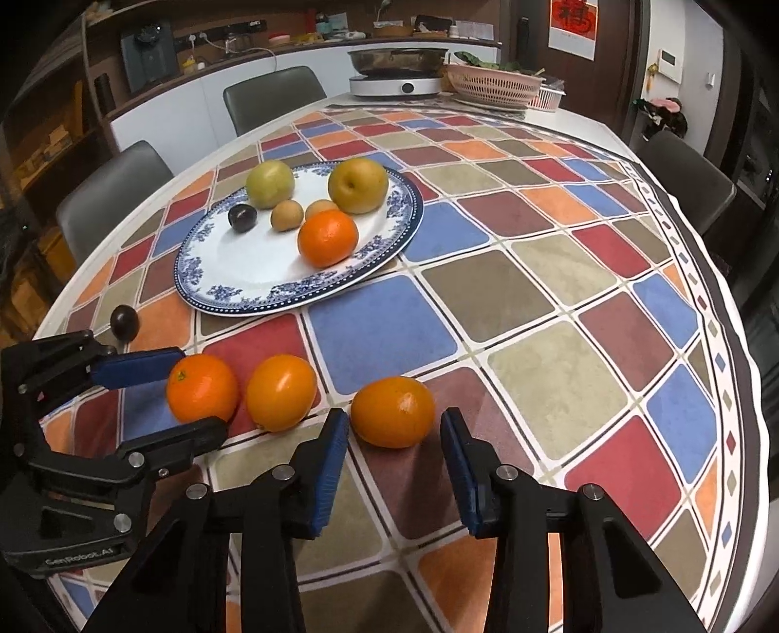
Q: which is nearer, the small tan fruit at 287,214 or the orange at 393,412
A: Of the small tan fruit at 287,214 and the orange at 393,412, the shallower in depth is the orange.
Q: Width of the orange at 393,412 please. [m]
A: The orange at 393,412 is approximately 0.034 m in width.
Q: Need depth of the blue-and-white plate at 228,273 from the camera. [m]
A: The camera is separated from the blue-and-white plate at 228,273 by 0.200 m.
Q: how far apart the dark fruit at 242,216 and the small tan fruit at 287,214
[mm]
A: In the real scene, the dark fruit at 242,216 and the small tan fruit at 287,214 are separated by 47 mm, point to point.
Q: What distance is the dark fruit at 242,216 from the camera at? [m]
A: From where the picture was taken, the dark fruit at 242,216 is about 0.220 m away.
